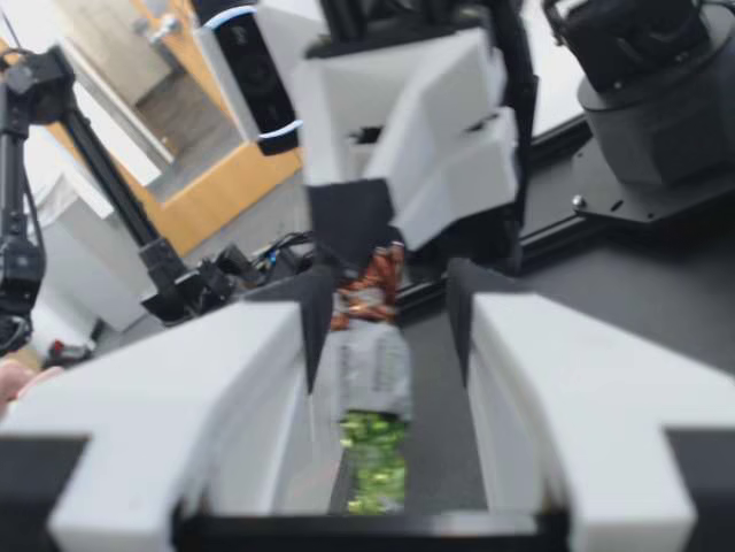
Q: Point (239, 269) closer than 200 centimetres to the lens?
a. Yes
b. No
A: a
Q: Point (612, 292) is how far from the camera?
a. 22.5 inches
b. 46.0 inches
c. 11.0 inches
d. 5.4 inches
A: a
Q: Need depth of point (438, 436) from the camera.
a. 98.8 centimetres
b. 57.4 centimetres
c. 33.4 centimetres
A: b
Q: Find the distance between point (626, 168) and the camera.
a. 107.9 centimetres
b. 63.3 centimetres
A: b
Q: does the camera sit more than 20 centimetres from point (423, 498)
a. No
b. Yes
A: b
